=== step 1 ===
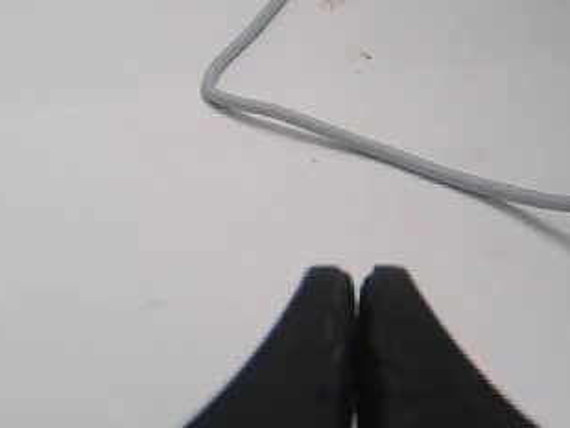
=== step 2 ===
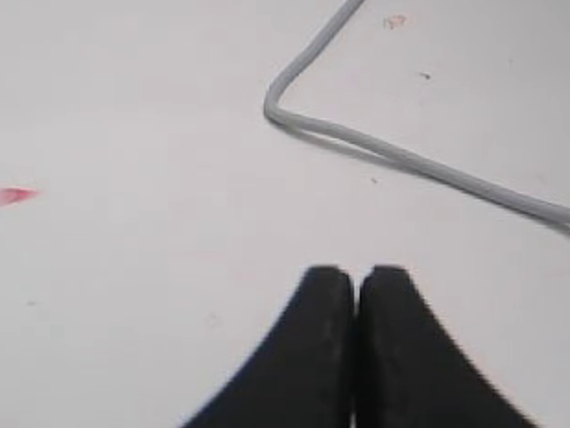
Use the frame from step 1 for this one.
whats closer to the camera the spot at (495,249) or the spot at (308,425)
spot at (308,425)
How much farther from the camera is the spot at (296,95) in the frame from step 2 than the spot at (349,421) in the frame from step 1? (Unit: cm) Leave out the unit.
39.6
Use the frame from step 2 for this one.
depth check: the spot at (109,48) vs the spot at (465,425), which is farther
spot at (109,48)
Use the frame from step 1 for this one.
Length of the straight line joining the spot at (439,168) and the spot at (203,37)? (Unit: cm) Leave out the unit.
18.3
